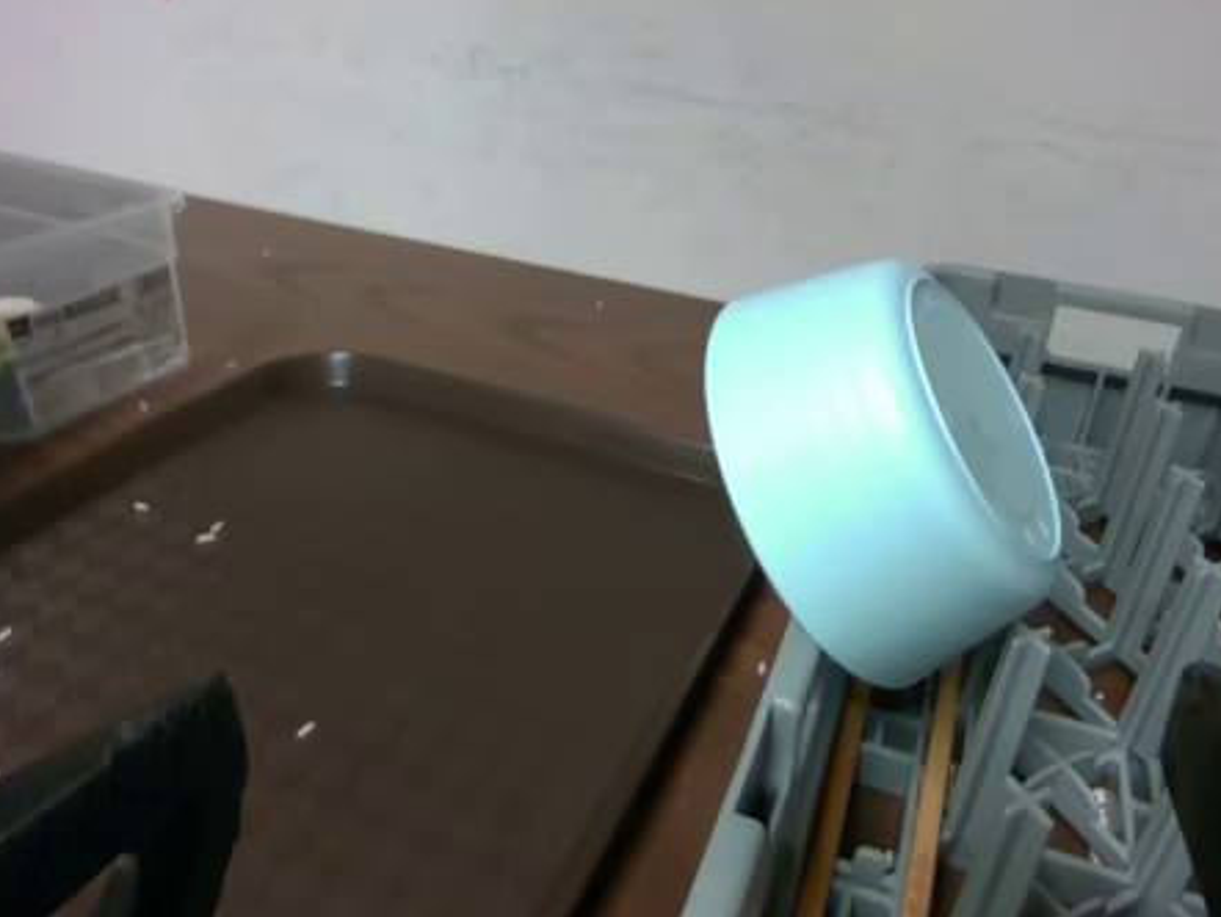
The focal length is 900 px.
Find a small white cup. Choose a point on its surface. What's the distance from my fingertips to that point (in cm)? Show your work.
Where the fingertips would meet: at (707, 747), depth ≈ 9.5 cm
Small white cup: at (874, 437), depth ≈ 20.2 cm
Ahead = object depth - fingertip depth = 20.2 - 9.5 = 10.7 cm
Right of the fingertips ≈ 3.7 cm
Down from the fingertips ≈ -3.1 cm
Total distance = sqrt(ahead^2 + right^2 + down^2) = sqrt(10.7^2 + 3.7^2 + (-3.1)^2) = 11.7 cm
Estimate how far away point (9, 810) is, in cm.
6.2
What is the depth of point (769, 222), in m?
0.611
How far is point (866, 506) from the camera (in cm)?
20.1
